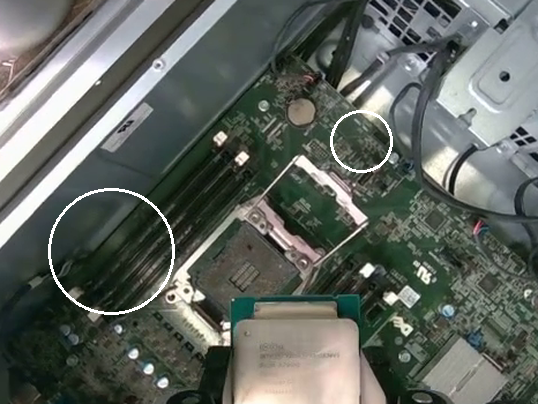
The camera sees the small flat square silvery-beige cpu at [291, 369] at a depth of 6.1 inches.
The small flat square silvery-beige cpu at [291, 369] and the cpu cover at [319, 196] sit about 7.4 inches from each other.
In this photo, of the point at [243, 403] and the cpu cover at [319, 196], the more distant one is the cpu cover at [319, 196].
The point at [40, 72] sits 14.3 inches from the camera.
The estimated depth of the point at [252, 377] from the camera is 6.1 inches.
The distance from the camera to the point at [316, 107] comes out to 13.1 inches.
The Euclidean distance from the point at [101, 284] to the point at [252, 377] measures 8.1 inches.
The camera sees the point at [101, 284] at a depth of 12.9 inches.
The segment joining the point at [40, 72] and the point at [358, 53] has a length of 10.0 inches.
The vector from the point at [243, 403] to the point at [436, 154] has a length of 9.9 inches.
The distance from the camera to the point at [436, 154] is 13.5 inches.
